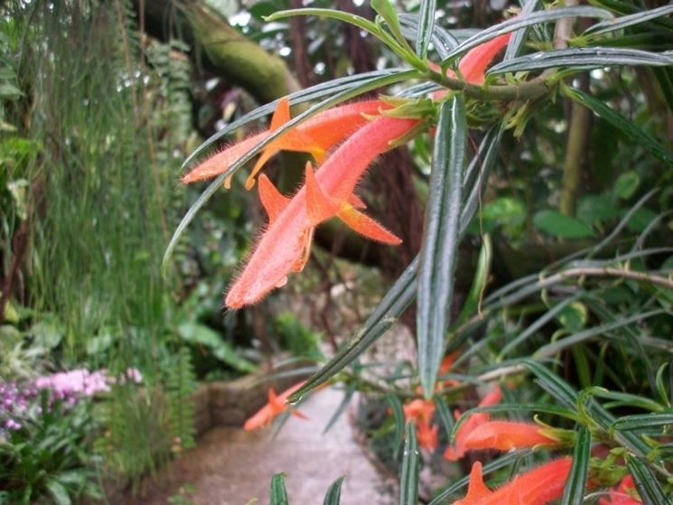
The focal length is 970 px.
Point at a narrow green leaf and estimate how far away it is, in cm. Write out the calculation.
Location: (441, 239)
Opposite edges: (427, 397), (457, 96)
Size in the image = sqrt((457 - 427)**2 + (397 - 96)**2) = 302 px
Real size ~ 7.5 cm
Distance = focal length * real size / size in the image = 970 * 7.5 / 302 = 24.1 cm
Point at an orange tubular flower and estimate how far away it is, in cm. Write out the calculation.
Location: (293, 138)
Opposite edges: (182, 178), (387, 104)
Size in the image = sqrt((387 - 182)**2 + (178 - 104)**2) = 218 px
Real size ~ 6.5 cm
Distance = focal length * real size / size in the image = 970 * 6.5 / 218 = 28.9 cm
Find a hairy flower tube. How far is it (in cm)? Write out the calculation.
Location: (315, 210)
Opposite edges: (227, 305), (400, 119)
Size in the image = sqrt((400 - 227)**2 + (305 - 119)**2) = 254 px
Real size ~ 7.1 cm
Distance = focal length * real size / size in the image = 970 * 7.1 / 254 = 27.1 cm
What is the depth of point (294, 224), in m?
0.266
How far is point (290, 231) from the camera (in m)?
0.264
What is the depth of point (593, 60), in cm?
27.7
